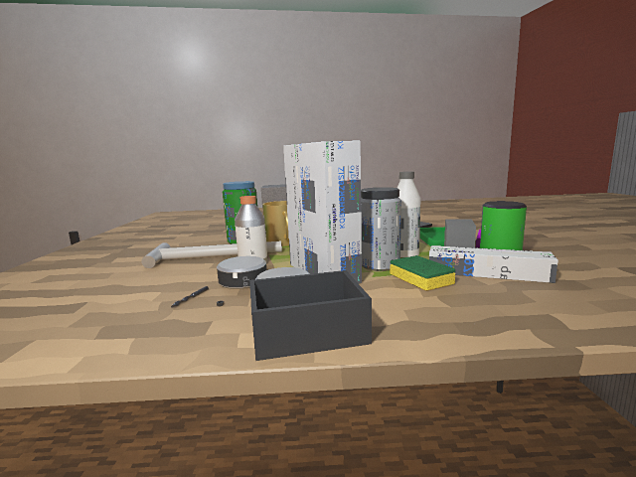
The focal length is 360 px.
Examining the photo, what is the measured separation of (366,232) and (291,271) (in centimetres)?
16.5

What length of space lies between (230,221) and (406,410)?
128.6 cm

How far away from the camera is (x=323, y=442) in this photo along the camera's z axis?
1.472 m

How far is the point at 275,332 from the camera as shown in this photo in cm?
38.2

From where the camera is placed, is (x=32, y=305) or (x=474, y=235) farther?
(x=474, y=235)

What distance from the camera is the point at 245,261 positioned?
62.6cm

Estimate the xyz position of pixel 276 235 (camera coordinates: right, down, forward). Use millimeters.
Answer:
(-99, -8, 855)

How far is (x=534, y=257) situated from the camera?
0.570 meters

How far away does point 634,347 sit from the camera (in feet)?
1.255

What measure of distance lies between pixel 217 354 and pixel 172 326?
107 mm

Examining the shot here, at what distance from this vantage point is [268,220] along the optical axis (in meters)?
0.855

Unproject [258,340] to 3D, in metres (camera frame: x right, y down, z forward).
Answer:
(-0.063, 0.108, 0.380)

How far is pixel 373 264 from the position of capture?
649 millimetres

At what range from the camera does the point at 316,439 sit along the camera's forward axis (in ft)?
4.884

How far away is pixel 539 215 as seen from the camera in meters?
1.122

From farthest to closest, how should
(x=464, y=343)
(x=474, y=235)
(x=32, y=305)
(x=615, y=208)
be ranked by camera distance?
1. (x=615, y=208)
2. (x=474, y=235)
3. (x=32, y=305)
4. (x=464, y=343)

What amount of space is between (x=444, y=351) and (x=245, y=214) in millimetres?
439

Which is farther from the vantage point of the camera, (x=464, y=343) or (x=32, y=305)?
(x=32, y=305)

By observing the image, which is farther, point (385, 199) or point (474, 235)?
point (474, 235)

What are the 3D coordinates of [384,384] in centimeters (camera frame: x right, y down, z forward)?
(7.0, 15.3, 37.6)

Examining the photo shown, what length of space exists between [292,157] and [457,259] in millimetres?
335

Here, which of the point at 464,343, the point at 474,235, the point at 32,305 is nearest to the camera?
the point at 464,343

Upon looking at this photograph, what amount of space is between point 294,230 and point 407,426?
1277 millimetres
